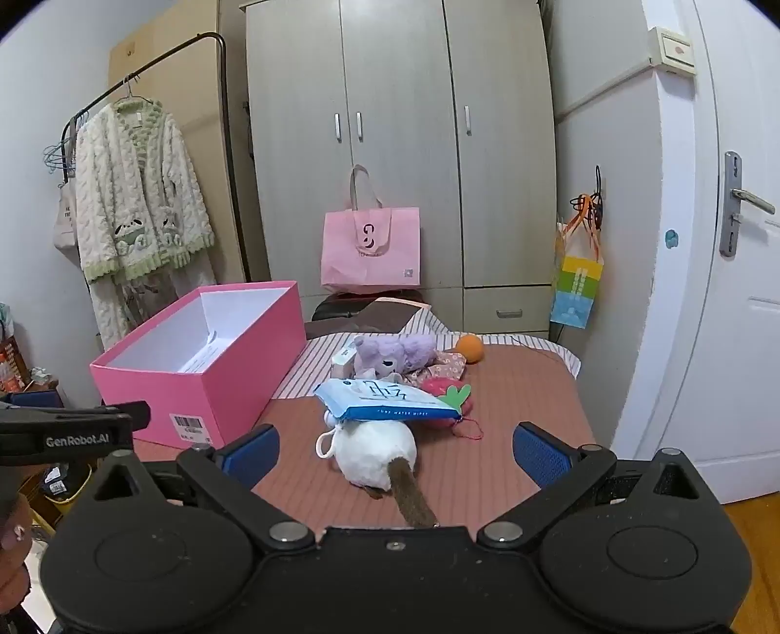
To be in the horizontal centre of the wrist-camera image, the colourful gift bag located at (578, 249) would need to be nudged to the left.
To reach the colourful gift bag located at (578, 249), the lilac plush would have to move horizontally in the image, toward the right.
For the pink tote bag located at (369, 247) to get to the colourful gift bag located at (578, 249), it must be dragged across the image to the right.
The way the pink tote bag located at (369, 247) must go, vertically in the frame, to land at the lilac plush is down.
depth from camera, the colourful gift bag located at (578, 249) vs the lilac plush: farther
The colourful gift bag located at (578, 249) is the target; the vertical direction the lilac plush needs to travel in the image is up.
